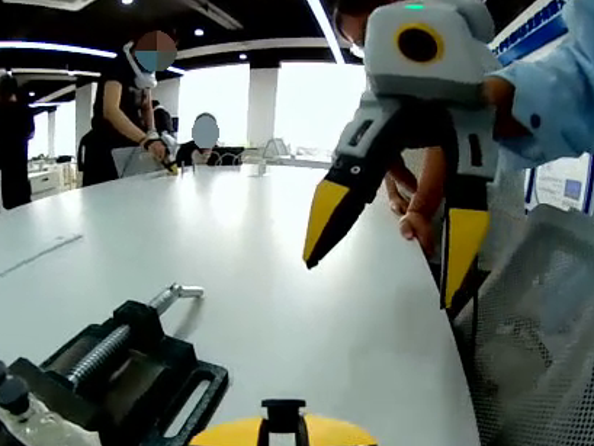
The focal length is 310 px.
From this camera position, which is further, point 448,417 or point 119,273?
point 119,273

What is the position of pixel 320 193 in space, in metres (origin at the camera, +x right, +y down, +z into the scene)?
(0.013, -0.017, 0.176)

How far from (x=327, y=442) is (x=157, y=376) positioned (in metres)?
0.12

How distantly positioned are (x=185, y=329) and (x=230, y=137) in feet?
18.11

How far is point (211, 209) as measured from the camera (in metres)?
0.67

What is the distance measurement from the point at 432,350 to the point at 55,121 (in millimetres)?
7531

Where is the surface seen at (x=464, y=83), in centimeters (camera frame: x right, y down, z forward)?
(9.8, -8.8, 15.1)

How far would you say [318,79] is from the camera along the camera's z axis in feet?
15.68

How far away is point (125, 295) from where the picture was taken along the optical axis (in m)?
0.28

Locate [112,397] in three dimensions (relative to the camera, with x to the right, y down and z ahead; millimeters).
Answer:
(-101, 89, 123)

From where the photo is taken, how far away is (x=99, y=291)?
0.908ft

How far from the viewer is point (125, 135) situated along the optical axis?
1.26 m

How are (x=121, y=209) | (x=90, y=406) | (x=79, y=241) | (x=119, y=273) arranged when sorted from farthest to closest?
(x=121, y=209) > (x=79, y=241) > (x=119, y=273) > (x=90, y=406)

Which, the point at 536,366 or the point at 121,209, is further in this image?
the point at 121,209

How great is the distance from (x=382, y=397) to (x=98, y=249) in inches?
17.06

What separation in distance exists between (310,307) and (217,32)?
5.52m

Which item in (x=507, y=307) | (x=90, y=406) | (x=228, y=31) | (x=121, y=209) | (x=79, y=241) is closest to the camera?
(x=90, y=406)

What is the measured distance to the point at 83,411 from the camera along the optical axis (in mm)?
90

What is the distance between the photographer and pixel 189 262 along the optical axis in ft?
1.23

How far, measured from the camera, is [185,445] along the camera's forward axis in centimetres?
12.2

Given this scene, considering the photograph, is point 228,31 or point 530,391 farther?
point 228,31

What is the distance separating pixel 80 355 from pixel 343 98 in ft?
16.58

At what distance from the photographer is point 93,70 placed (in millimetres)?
4228
